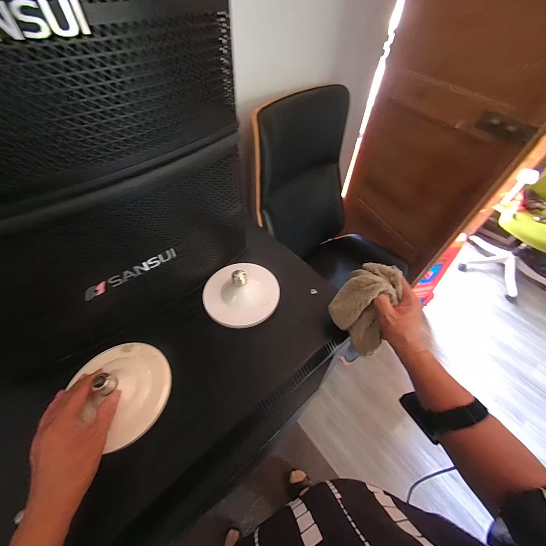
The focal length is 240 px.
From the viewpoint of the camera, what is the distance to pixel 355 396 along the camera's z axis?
1.337m

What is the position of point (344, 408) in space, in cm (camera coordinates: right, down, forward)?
(37.4, 71.1, 127.3)

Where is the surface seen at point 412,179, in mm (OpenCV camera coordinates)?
(596, -403, 1039)

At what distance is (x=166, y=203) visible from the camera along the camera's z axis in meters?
0.477

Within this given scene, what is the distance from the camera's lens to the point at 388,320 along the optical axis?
0.357m

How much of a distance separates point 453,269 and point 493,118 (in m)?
1.625

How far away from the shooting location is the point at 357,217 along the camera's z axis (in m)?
1.372

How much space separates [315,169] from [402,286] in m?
0.779

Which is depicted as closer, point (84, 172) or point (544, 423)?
point (84, 172)

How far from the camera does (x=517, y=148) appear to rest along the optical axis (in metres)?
0.670

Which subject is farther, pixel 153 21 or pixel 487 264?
pixel 487 264

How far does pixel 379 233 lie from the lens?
1.297 meters

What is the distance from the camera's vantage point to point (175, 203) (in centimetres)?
48.2

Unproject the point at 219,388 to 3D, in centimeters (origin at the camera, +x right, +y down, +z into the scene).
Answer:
(-10.7, 22.9, 48.3)

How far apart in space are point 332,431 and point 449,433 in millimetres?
1012

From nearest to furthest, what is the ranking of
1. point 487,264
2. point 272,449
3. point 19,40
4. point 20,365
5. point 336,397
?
point 19,40 < point 20,365 < point 272,449 < point 336,397 < point 487,264

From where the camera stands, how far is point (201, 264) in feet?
1.733

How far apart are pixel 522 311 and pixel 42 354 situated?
2.640m

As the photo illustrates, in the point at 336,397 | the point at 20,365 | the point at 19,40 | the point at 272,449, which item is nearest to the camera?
the point at 19,40

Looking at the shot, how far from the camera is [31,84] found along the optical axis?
293mm

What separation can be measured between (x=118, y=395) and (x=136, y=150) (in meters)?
0.376

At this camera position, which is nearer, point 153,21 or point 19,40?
point 19,40

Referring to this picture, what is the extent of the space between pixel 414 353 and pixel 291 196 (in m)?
0.846
